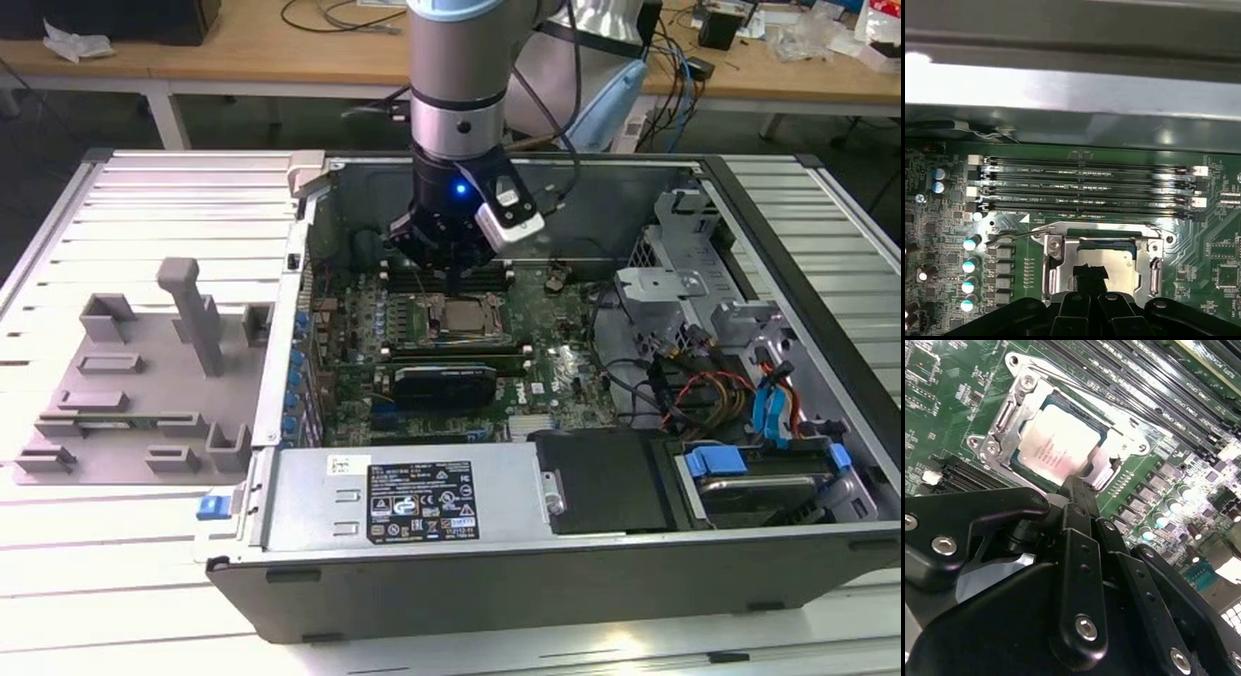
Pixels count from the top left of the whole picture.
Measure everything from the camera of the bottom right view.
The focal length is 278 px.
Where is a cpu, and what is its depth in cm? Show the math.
Location: (1057, 445)
Opposite edges: (1037, 474), (1074, 416)
Apparent span = sqrt((1074 - 1037)**2 + (474 - 416)**2) = 69 px
True span ~ 4.3 cm
Distance from the camera = focal length * true span / apparent span = 278 * 4.3 / 69 = 17.3 cm
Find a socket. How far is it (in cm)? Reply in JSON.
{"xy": [1018, 399], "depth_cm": 16.5}
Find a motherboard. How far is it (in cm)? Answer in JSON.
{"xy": [912, 403], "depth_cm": 17.2}
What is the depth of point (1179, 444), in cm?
18.0
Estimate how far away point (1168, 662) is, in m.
0.06
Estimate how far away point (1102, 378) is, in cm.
16.0
